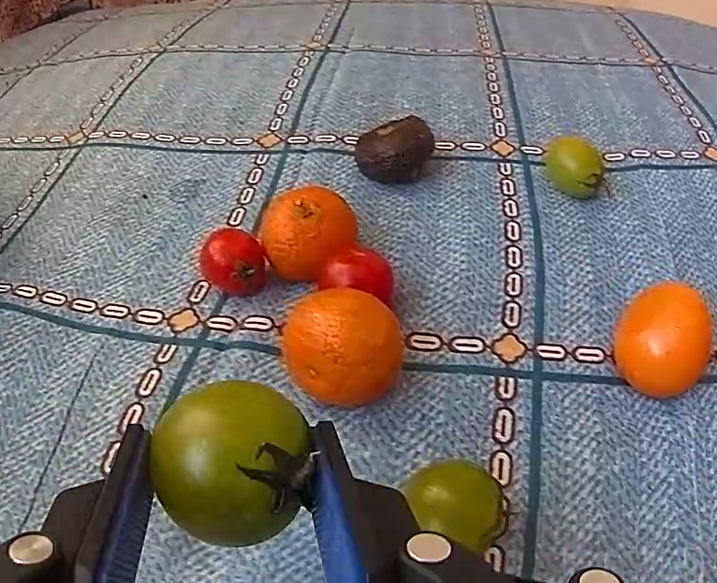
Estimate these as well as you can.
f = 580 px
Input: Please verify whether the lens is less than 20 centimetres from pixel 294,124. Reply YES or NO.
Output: NO.
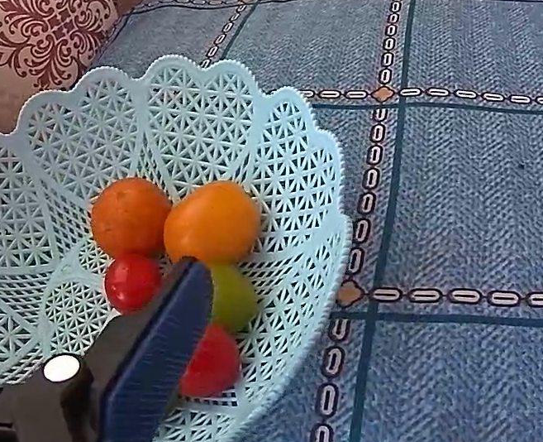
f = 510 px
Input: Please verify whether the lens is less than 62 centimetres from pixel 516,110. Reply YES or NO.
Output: YES.
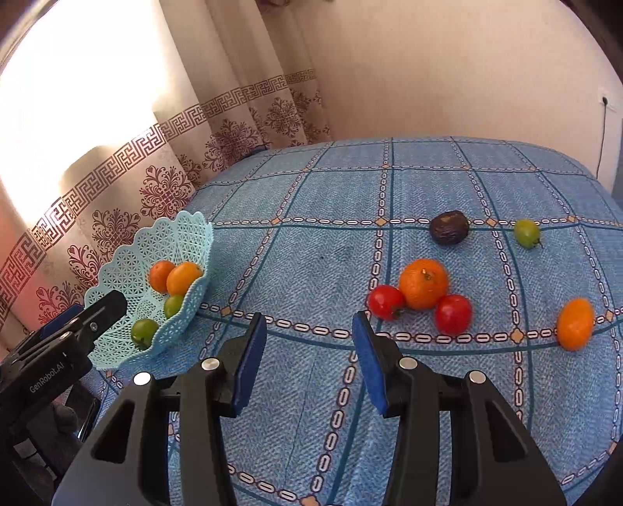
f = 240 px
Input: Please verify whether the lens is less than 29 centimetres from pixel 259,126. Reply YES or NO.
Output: NO.
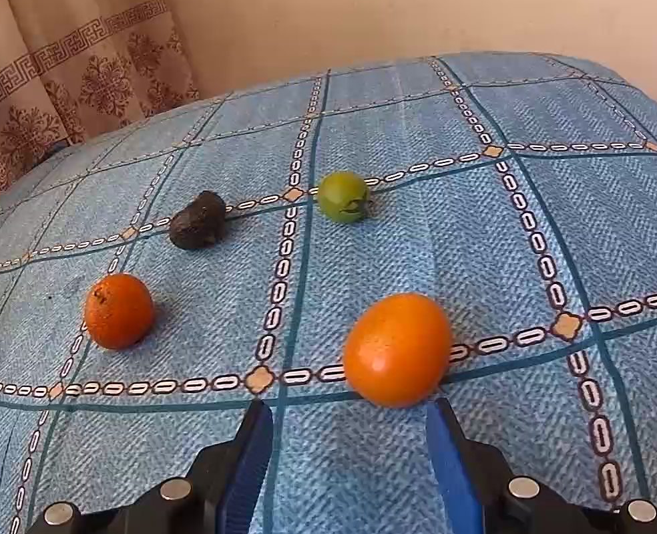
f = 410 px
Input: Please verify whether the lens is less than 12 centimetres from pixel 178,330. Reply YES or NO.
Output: NO.
